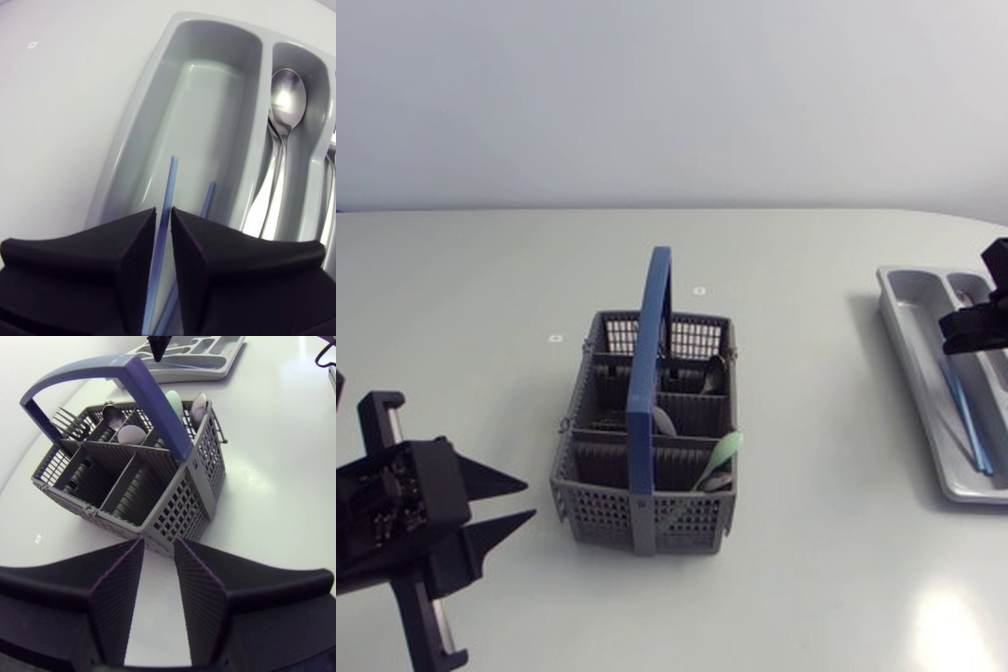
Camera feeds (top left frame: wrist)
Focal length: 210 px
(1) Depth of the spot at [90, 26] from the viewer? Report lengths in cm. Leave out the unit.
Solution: 26.8
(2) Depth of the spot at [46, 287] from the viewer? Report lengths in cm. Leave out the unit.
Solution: 3.4
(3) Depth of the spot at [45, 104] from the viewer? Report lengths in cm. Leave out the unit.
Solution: 23.9
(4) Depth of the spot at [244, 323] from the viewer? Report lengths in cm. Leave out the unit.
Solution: 2.8
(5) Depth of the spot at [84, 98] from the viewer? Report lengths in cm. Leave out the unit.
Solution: 23.4
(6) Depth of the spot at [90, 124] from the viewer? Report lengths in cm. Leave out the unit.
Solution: 22.6
